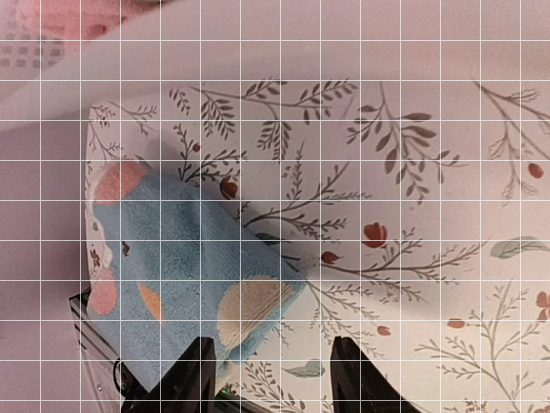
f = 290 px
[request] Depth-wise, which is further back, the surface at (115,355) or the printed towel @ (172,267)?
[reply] The surface at (115,355).
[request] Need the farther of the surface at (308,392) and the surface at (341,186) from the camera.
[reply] The surface at (308,392).
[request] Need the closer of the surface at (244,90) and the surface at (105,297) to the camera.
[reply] The surface at (244,90).
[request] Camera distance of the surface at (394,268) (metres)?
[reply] 0.125 m.
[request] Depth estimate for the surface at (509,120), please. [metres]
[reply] 0.092 m.
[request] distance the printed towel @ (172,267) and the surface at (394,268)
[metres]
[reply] 0.110 m.
